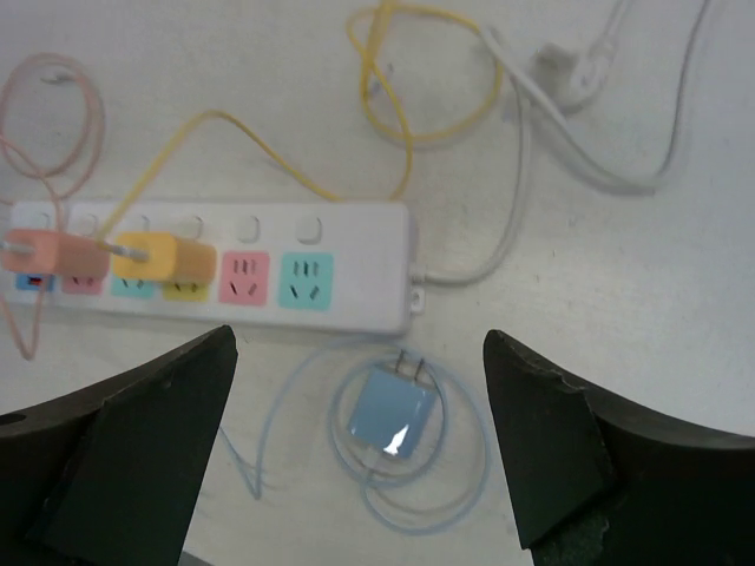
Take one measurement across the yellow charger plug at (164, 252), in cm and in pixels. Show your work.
Actual size ≈ 2.7 cm
Edges: (162, 280), (166, 232)
Size in pixels = √((166 − 162)² + (280 − 232)²) = 48 px
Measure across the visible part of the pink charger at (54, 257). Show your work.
Actual size ≈ 2.6 cm
Edges: (53, 274), (57, 232)
Size in pixels = √((57 − 53)² + (274 − 232)²) = 42 px
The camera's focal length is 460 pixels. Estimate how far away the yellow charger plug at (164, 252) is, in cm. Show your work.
Distance from the camera = focal length × actual size / size in pixels = 460 × 2.7 / 48 = 25.9 cm
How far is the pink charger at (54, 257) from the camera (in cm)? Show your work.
Distance from the camera = focal length × actual size / size in pixels = 460 × 2.6 / 42 = 28.5 cm
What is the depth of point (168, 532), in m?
0.105
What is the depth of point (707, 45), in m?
0.263
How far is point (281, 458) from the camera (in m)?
0.309
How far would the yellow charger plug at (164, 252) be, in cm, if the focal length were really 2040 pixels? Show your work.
Distance from the camera = focal length × actual size / size in pixels = 2040 × 2.7 / 48 = 114.8 cm
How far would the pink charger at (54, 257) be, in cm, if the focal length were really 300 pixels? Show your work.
Distance from the camera = focal length × actual size / size in pixels = 300 × 2.6 / 42 = 18.6 cm
